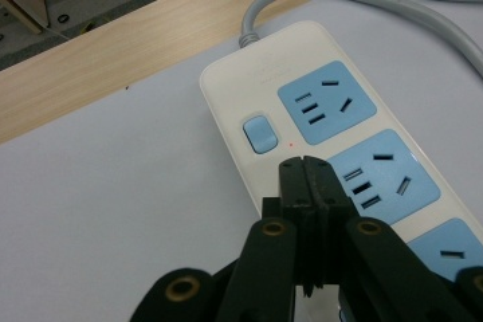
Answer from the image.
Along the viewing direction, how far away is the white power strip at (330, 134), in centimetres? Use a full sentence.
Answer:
Along the camera's viewing axis, the white power strip at (330, 134) is 12.4 cm out.
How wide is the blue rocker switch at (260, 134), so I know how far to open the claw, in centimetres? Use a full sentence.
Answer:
The breadth of the blue rocker switch at (260, 134) is about 1.2 cm.
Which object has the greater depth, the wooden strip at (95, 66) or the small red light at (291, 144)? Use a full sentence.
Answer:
In terms of distance to the camera, between the wooden strip at (95, 66) and the small red light at (291, 144) the larger belongs to the wooden strip.
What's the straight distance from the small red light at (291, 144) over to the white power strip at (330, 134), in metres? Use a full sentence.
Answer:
The estimated distance from the white power strip at (330, 134) to the small red light at (291, 144) is 0.017 m.
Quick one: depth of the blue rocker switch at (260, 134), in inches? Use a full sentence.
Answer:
The estimated depth of the blue rocker switch at (260, 134) from the camera is 5.1 in.
